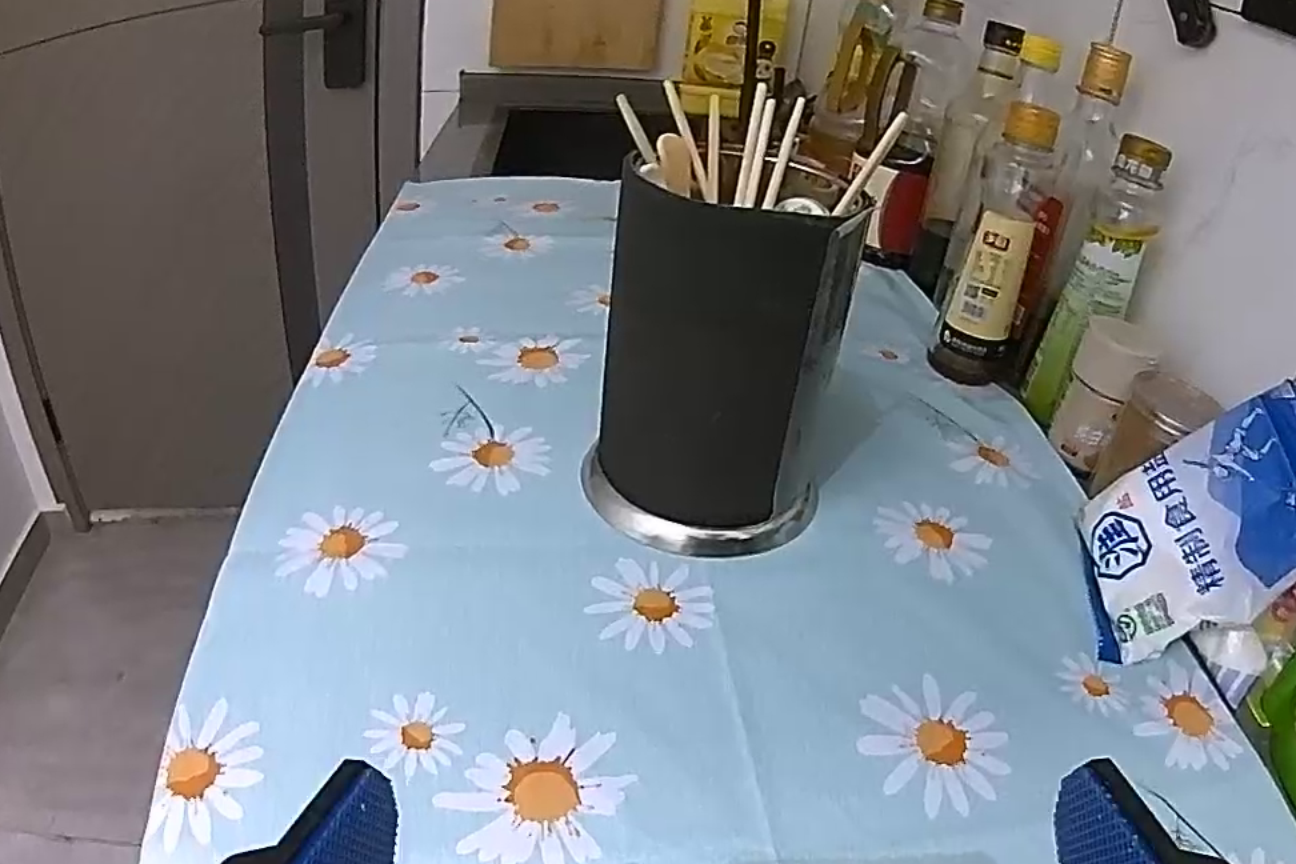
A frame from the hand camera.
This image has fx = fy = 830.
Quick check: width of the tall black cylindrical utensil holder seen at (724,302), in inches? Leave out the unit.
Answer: 3.8
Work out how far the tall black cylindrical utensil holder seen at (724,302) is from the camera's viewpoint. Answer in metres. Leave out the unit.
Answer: 0.309
